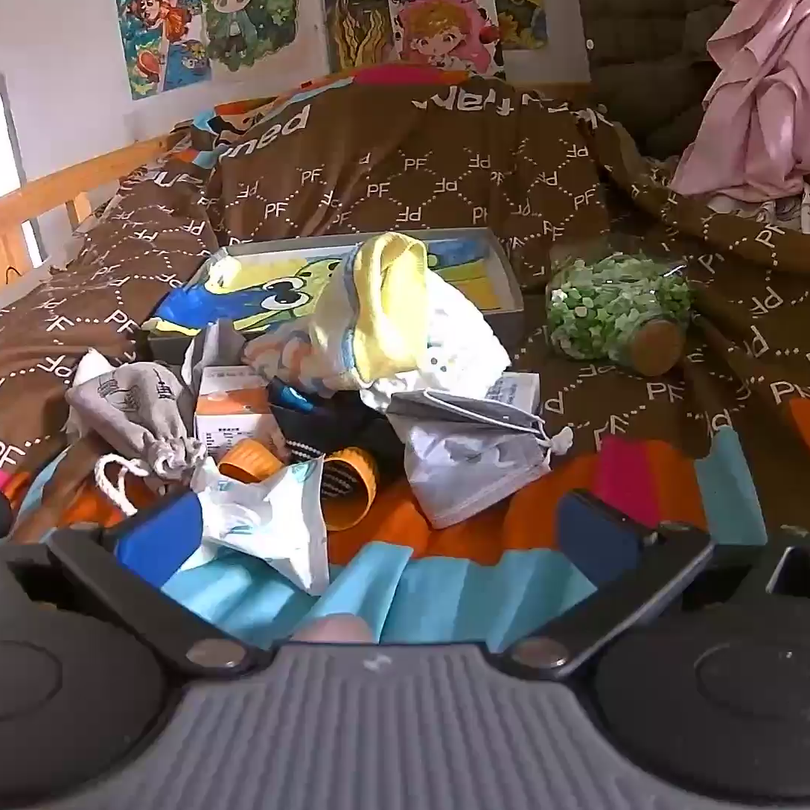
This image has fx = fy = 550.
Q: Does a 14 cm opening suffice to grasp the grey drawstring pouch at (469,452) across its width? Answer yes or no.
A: Yes
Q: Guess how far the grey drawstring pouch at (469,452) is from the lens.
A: 32.6 cm
